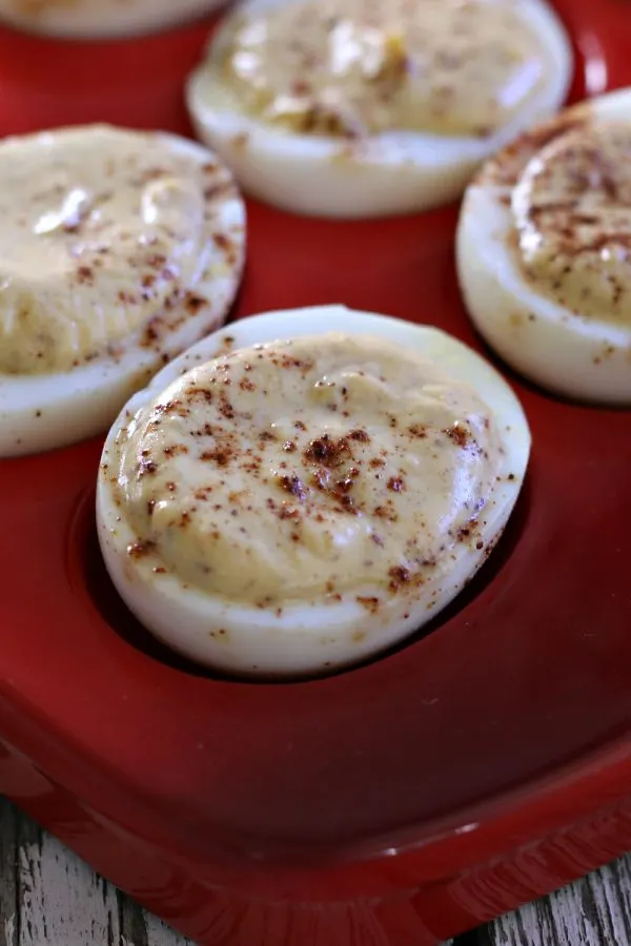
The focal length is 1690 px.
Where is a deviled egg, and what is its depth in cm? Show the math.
Location: (308, 489)
Edges: (109, 568), (520, 407)
Size in the image = sqrt((520 - 109)^2 + (568 - 407)^2) = 441 px
Real size: about 5.2 cm
Distance = focal length * real size / size in the image = 1690 * 5.2 / 441 = 19.9 cm
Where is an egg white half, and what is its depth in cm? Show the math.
Location: (299, 620)
Edges: (166, 642), (488, 365)
Size in the image = sqrt((488 - 166)^2 + (642 - 365)^2) = 425 px
Real size: about 5.0 cm
Distance = focal length * real size / size in the image = 1690 * 5.0 / 425 = 19.9 cm
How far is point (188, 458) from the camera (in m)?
0.200
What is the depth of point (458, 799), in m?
0.183
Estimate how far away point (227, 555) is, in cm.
19.2
